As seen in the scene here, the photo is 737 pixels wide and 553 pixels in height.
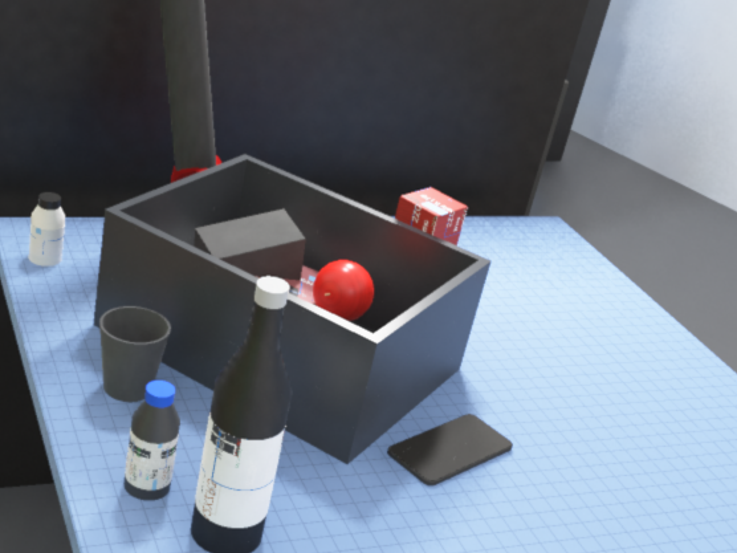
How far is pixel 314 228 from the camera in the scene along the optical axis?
1.619 m

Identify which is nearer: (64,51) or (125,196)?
(64,51)

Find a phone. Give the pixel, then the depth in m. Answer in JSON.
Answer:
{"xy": [450, 450], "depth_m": 1.398}

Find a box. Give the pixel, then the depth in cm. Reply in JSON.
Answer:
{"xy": [256, 244], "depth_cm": 148.8}

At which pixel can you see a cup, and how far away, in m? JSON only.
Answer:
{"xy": [131, 358], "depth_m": 1.318}

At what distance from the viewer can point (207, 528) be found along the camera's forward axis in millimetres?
1153

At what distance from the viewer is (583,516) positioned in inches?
53.27

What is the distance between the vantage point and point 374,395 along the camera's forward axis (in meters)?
1.327

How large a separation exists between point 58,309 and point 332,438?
429 millimetres

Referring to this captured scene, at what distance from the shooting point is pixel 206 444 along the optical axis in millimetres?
1129

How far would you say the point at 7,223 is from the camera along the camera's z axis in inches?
66.27

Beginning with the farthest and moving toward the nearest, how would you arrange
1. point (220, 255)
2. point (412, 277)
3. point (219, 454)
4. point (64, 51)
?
point (64, 51) → point (412, 277) → point (220, 255) → point (219, 454)

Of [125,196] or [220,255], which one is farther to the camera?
[125,196]

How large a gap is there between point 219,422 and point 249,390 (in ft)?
0.167

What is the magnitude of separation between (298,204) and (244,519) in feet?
1.931

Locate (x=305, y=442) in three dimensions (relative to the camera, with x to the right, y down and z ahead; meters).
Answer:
(-0.075, 0.197, 1.364)

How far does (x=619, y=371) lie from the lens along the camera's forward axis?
1.670 metres

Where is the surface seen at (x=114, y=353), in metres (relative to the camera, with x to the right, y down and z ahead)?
(-0.295, 0.089, 1.318)

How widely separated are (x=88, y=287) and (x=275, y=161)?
1.659 ft

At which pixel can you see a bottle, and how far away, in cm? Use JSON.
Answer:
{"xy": [153, 443], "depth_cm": 117.6}

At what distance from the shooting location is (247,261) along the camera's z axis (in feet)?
4.872
